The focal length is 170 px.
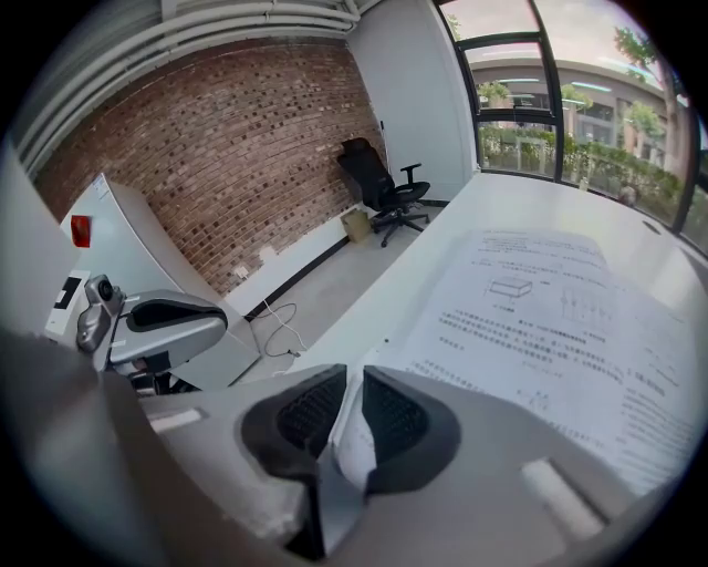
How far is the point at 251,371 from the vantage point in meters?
1.081

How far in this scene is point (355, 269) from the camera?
1572 millimetres

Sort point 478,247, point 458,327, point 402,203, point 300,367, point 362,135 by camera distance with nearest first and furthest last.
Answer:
1. point 458,327
2. point 300,367
3. point 478,247
4. point 402,203
5. point 362,135

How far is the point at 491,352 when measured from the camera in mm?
96

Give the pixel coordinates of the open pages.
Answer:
(552, 322)

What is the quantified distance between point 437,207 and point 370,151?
3.691 feet

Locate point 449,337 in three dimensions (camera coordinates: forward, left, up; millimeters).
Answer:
(118, -75, -42)

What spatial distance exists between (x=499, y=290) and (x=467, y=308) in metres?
0.039

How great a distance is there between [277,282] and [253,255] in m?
0.371

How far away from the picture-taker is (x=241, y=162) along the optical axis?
105.6cm

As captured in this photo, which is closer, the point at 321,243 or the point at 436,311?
the point at 436,311

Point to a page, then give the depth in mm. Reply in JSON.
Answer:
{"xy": [357, 439], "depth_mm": 96}

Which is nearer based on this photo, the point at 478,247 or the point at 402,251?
the point at 478,247

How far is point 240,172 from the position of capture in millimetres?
1085

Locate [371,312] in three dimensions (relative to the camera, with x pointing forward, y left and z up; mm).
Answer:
(165, -16, -29)

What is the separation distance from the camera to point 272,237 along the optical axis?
1480 mm

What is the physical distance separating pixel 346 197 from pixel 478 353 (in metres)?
2.052

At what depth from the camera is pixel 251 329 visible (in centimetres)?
144.2

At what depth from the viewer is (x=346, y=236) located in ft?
6.568
